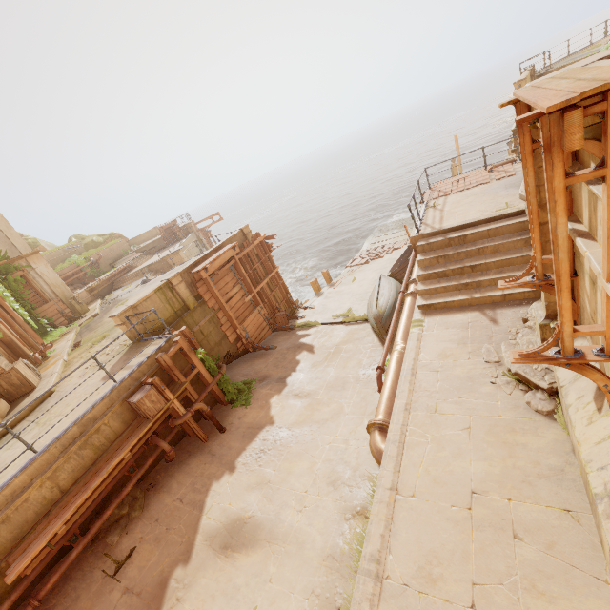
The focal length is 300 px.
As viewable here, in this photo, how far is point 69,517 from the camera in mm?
6160

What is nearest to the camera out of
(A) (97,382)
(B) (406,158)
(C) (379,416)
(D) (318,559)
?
(D) (318,559)

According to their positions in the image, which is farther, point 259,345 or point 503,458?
point 259,345

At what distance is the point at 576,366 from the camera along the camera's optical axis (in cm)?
350

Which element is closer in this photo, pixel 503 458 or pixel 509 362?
pixel 503 458

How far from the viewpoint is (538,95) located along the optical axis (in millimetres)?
2910

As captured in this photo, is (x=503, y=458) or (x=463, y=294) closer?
(x=503, y=458)

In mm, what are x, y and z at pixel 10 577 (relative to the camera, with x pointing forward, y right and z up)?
(5398, -5204, -4816)

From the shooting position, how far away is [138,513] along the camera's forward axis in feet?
23.9

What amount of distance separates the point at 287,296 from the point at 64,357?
10.4 metres

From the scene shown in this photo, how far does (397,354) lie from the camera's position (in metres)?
8.63

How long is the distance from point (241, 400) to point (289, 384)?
1724 mm

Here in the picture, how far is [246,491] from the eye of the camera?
739 centimetres

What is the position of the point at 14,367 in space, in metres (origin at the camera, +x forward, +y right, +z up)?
(9.87, -9.39, -2.02)

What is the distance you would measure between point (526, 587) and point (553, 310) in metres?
3.96

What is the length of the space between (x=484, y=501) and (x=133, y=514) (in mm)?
7577

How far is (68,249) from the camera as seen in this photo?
91.2 feet

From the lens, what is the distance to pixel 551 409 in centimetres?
491

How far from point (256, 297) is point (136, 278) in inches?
589

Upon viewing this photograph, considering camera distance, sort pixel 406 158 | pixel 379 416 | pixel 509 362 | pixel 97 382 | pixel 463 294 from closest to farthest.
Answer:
pixel 509 362, pixel 379 416, pixel 463 294, pixel 97 382, pixel 406 158

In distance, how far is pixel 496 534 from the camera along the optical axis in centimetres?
396

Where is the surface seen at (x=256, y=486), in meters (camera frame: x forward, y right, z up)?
(7.44, -1.17, -4.43)

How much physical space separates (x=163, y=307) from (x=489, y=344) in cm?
1052
